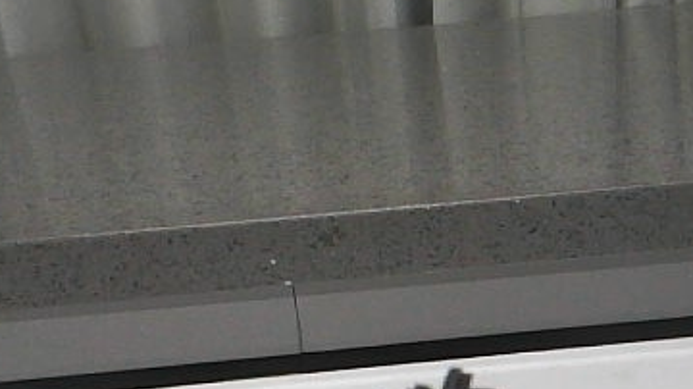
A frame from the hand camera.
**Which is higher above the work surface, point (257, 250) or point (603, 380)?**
point (257, 250)

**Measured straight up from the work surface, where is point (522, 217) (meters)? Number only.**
0.084

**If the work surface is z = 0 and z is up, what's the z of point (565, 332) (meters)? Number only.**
0.000

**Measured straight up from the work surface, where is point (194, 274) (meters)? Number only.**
0.068

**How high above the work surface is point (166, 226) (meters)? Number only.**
0.095

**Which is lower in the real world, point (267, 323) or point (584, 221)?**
point (267, 323)

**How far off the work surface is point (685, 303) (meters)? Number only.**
0.018

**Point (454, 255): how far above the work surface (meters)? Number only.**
0.065

